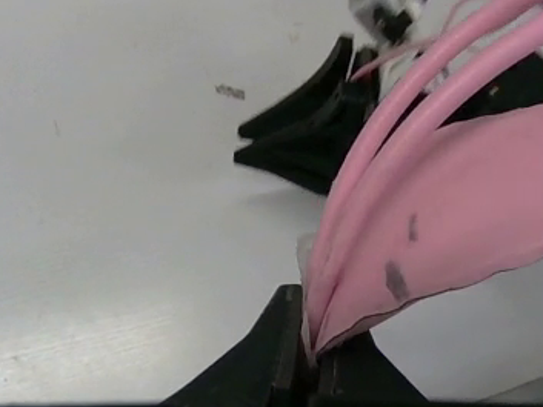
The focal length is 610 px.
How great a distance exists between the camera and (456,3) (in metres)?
0.732

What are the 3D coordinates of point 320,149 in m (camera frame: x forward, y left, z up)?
(0.463, -0.038, 0.041)

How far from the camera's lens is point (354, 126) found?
0.432m

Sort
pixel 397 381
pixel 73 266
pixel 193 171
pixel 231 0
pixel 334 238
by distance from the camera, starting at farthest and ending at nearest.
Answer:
pixel 231 0 → pixel 193 171 → pixel 73 266 → pixel 334 238 → pixel 397 381

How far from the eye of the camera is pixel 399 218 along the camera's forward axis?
0.107 m

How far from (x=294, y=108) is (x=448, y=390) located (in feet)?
1.095

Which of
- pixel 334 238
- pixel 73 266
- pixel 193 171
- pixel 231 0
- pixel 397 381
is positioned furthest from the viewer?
pixel 231 0

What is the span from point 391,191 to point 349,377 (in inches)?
1.47

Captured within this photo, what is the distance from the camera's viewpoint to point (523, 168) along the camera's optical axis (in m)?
0.102

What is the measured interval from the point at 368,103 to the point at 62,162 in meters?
0.332

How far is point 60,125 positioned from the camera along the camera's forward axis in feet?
2.040

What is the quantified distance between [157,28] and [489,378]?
0.511 metres

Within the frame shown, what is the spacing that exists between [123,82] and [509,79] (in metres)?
0.404

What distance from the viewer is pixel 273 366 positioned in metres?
0.095

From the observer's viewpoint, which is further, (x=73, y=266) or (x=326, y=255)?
(x=73, y=266)

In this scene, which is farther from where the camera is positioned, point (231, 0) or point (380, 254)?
point (231, 0)

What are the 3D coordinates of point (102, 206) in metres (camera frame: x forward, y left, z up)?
(0.605, 0.161, -0.004)

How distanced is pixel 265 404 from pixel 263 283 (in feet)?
1.733

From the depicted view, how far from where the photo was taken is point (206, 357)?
57.8 cm

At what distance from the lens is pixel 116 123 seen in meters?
0.630

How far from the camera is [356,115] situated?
1.392ft

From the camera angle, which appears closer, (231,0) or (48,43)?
(48,43)

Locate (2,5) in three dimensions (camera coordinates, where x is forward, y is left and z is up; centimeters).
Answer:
(64.8, 26.7, 19.8)
